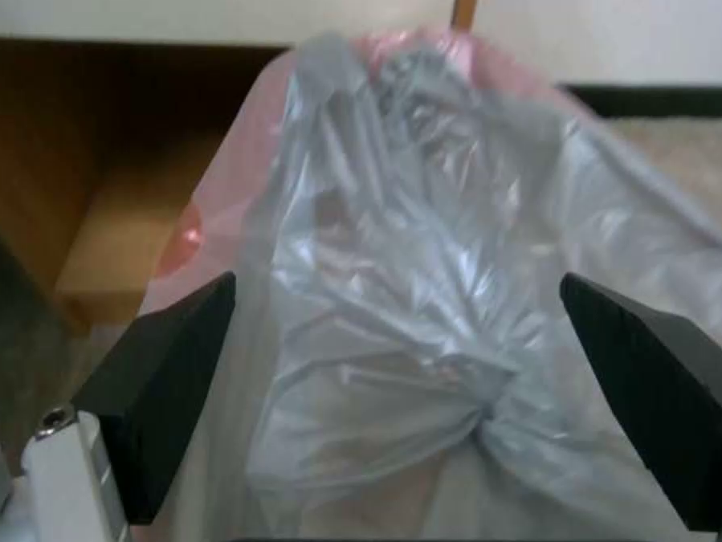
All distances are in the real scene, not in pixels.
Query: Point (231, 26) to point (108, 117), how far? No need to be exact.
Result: 14 in
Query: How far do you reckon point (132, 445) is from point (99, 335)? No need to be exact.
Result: 19 in
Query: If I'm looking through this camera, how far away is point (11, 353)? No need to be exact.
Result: 18 in
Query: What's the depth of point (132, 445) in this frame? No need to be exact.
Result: 3 in
